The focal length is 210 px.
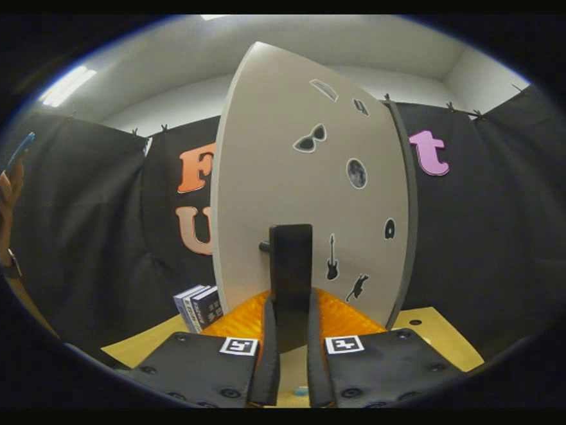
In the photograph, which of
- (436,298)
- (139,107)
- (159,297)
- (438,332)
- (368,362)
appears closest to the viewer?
(368,362)

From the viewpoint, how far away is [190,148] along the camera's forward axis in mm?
1107

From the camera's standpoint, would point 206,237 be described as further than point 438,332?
Yes

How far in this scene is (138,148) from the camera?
1.131m

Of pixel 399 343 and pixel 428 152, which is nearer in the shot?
pixel 399 343

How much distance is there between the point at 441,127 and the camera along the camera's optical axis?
0.695m

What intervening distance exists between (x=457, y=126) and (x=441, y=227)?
0.582m

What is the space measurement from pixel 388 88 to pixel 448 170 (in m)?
1.273

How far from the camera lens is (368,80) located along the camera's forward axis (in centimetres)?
141.2

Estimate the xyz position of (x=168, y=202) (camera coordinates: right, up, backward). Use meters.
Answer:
(-0.677, 0.075, -1.109)

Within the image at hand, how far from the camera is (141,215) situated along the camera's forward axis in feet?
3.621

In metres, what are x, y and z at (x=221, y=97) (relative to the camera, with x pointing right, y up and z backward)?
(-0.552, 1.171, -1.551)

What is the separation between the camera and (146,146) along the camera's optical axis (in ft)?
3.902

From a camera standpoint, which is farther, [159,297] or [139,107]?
[139,107]

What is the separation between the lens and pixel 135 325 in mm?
838

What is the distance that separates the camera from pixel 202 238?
1.017 m

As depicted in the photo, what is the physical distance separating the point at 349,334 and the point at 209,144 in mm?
1195

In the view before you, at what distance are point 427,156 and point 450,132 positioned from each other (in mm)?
227

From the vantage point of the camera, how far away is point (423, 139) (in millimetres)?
720

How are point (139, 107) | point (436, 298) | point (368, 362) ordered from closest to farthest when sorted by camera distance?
point (368, 362)
point (436, 298)
point (139, 107)

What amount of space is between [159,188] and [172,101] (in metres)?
1.314

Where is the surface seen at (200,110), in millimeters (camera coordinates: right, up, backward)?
(-757, 1060, -1588)

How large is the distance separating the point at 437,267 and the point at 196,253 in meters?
1.174
